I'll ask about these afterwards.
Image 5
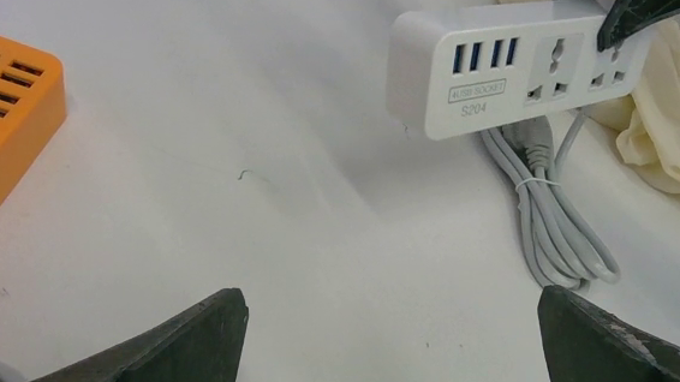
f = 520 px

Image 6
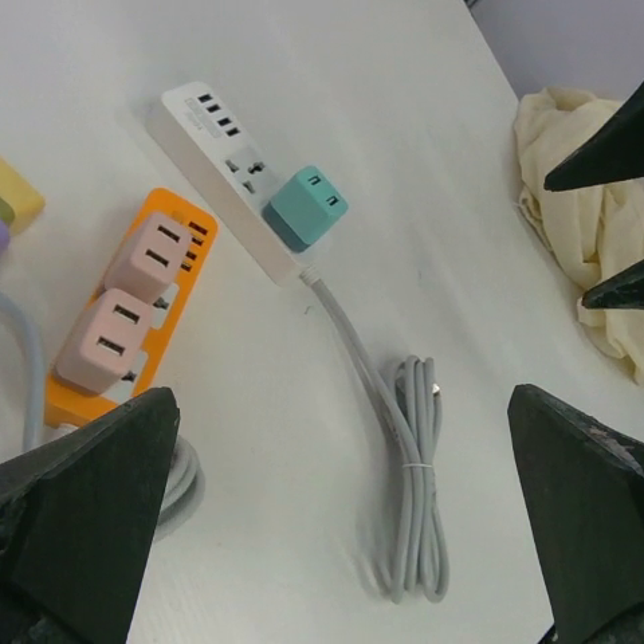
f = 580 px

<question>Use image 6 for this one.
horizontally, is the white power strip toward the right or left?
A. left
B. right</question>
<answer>A</answer>
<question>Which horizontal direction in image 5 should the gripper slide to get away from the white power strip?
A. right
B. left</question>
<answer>B</answer>
